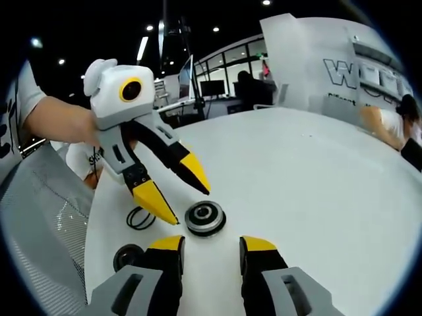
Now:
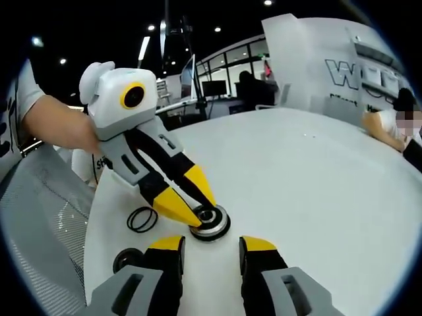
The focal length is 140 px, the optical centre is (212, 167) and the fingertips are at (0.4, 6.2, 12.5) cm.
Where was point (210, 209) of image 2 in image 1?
[205, 205]
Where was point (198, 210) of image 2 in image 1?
[195, 207]
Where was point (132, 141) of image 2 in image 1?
[129, 133]
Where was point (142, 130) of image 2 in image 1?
[139, 121]
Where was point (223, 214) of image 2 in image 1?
[219, 210]
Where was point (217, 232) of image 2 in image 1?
[213, 228]
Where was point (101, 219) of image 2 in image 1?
[101, 217]
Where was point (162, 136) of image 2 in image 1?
[159, 127]
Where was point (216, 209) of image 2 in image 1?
[212, 205]
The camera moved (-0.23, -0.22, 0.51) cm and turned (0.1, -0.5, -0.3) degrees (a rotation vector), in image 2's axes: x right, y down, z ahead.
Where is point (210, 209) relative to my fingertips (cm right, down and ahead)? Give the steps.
Match in image 1: (205, 205)
Lens distortion: small
With the camera's turn undone = (205, 205) rotated by (-0.1, 0.5, 0.3) degrees = (206, 205)
Parallax in x = 206 - 210 = -4 px, too small to triangulate
Depth by eye ≈ 14.2 cm
Right of the camera = (x - centre x) * depth / focal length = (210 - 212) * 14.2 / 140 = -0.2 cm
Down from the camera = (y - centre y) * depth / focal length = (209 - 167) * 14.2 / 140 = 4.3 cm
From the fingertips = (right, down, depth) - fingertips = (-0.2, 4.3, 14.2) - (0.4, 6.2, 12.5) = (-0.6, -1.9, 1.7) cm
Between the fingers? no
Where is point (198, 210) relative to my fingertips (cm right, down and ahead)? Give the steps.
Match in image 1: (195, 207)
Lens distortion: small
With the camera's turn undone = (195, 207) rotated by (-0.1, 0.5, 0.3) degrees = (196, 207)
Parallax in y = 207 - 210 = -3 px, too small to triangulate
Depth by eye ≈ 14.5 cm
Right of the camera ≈ -1.5 cm
Down from the camera ≈ 4.6 cm
From the fingertips = (right, down, depth) - fingertips = (-1.5, 4.6, 14.5) - (0.4, 6.2, 12.5) = (-1.9, -1.6, 2.0) cm
Between the fingers? no
